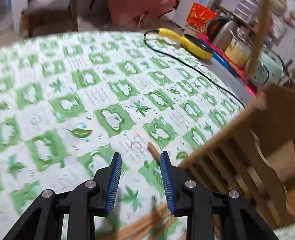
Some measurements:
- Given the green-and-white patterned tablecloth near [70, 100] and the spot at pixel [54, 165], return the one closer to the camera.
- the spot at pixel [54, 165]
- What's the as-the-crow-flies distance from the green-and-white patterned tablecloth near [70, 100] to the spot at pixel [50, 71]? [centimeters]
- Looks like 7.7 centimeters.
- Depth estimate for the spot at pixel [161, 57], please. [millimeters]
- Maybe 364 millimeters.
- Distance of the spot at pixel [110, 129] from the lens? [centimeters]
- About 18.4 centimeters from the camera.
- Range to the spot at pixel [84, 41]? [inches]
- 11.2 inches from the camera.
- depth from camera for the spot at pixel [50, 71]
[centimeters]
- Estimated at 19.7 centimeters.
